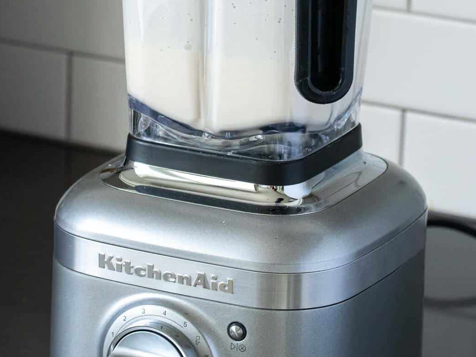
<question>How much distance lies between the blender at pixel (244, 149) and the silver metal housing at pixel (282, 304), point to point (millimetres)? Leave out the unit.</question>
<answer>95</answer>
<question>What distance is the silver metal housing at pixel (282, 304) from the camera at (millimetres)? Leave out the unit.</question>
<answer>958</answer>
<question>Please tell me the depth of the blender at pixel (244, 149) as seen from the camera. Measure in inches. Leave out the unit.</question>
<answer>39.7</answer>
